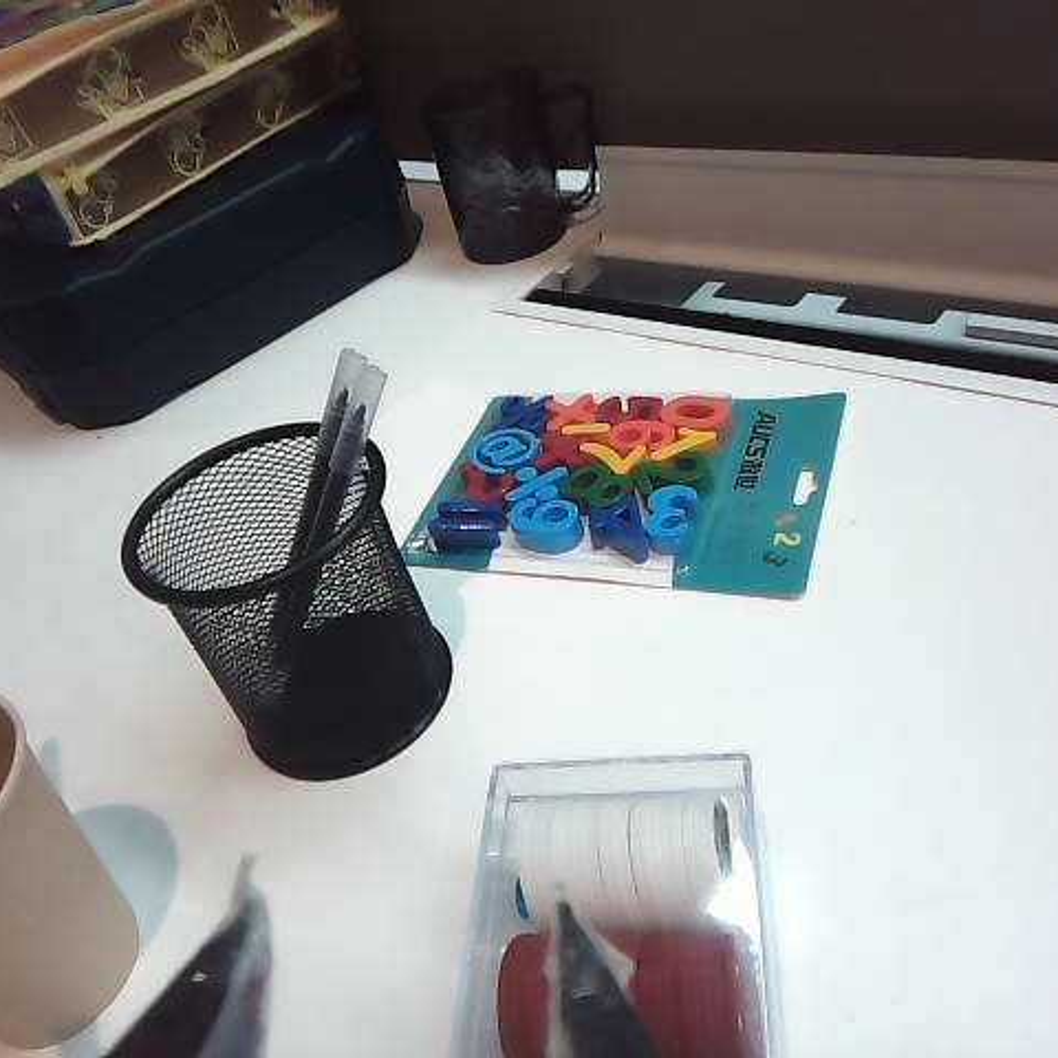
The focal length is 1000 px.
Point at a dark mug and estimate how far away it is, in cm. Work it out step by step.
Pixel: (497, 148)
Edges: (441, 182), (597, 140)
Span in pixels = √((597 - 441)² + (182 - 140)²) = 162 px
Physical span ≈ 10.4 cm
Distance from the camera = focal length · physical span / span in pixels = 1000 · 10.4 / 162 = 64.2 cm
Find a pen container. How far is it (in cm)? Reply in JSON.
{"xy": [320, 649], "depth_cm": 33.0}
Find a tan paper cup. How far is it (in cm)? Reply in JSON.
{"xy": [12, 920], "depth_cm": 27.3}
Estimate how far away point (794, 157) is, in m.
0.55
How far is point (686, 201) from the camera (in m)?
0.60
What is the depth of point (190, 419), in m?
0.60
